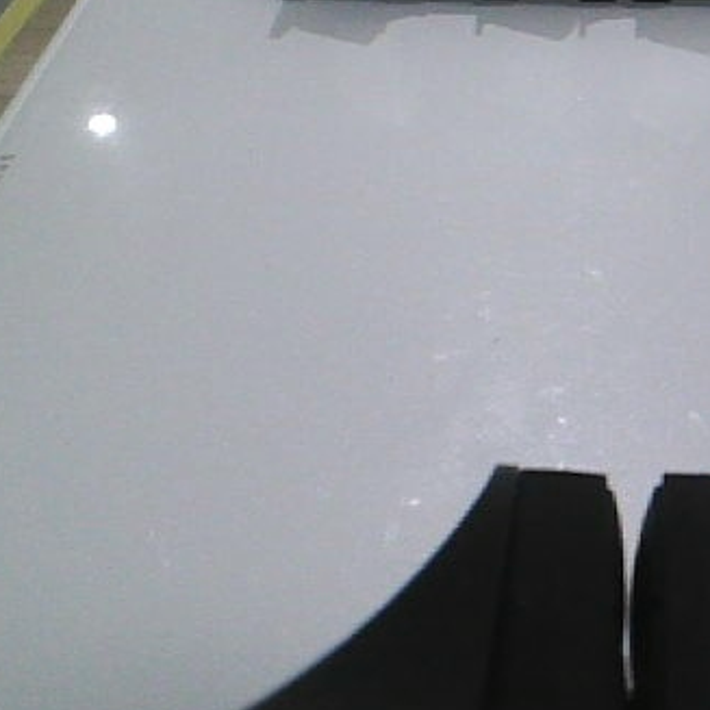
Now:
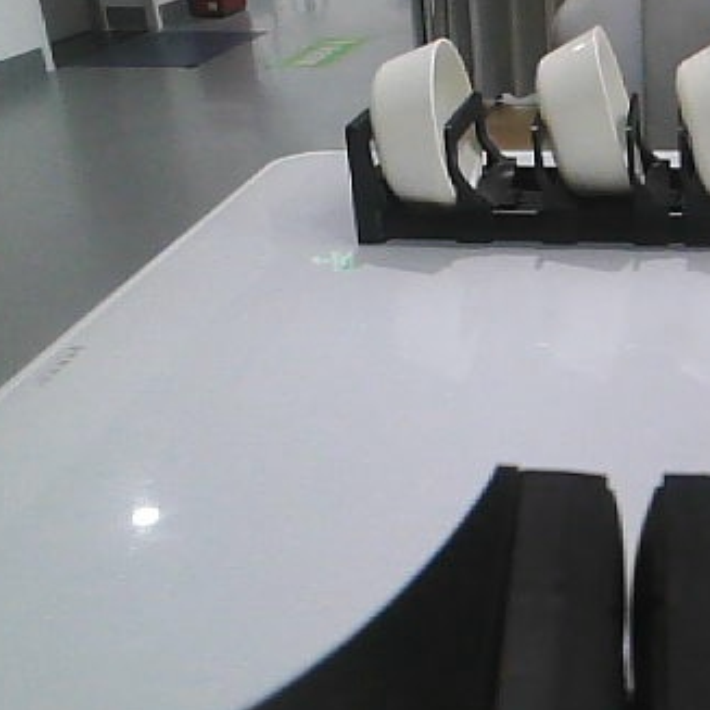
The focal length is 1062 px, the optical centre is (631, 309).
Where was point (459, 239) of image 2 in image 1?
out of view
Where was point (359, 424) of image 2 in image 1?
[308, 261]
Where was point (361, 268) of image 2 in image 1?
[287, 35]
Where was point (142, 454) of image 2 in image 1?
[96, 303]
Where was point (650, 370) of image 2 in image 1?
[596, 183]
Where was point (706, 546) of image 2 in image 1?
on the gripper
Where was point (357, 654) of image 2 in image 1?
on the gripper
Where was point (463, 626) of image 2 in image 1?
on the gripper
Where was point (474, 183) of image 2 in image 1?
out of view
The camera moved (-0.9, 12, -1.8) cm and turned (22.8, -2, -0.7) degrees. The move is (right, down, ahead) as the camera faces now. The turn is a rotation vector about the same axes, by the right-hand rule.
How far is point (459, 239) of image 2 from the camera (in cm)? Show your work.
In image 1: out of view, so can't triangulate
Estimated depth ≈ 70.8 cm
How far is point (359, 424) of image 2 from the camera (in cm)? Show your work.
In image 1: (308, 261)
Lens distortion: small
Corrected for the turn = (308, 261) rotated by (-22.8, 2, 0.7) degrees = (327, 694)
Parallax in y = 694 − 424 = 270 px
Pixels from centre = 694 − 309 = 385 px
Depth = (focal length × move down − pixels from centre × move ahead) / parallax = (1062 × 12 − 385 × (-1.8)) / 270 = (12744 − (-693)) / 270 = 13437 / 270 = 49.8 cm
